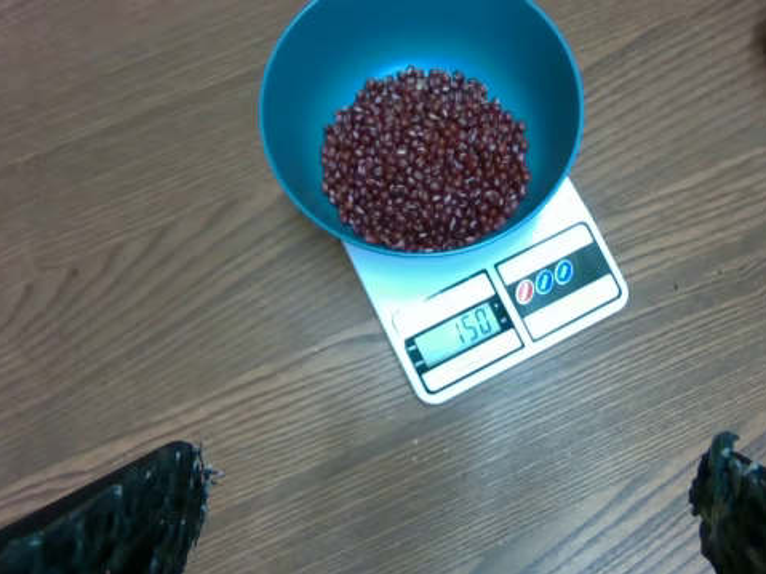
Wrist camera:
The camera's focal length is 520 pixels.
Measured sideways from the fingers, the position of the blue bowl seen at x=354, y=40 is 6.3 centimetres to the left.
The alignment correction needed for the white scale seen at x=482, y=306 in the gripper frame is 1.6 centimetres to the right and 8.4 centimetres down.
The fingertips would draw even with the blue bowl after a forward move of 27.5 centimetres.
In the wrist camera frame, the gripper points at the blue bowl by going up.
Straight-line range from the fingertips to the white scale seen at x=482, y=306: 23.8 centimetres.
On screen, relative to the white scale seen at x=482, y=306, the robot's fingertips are lower.
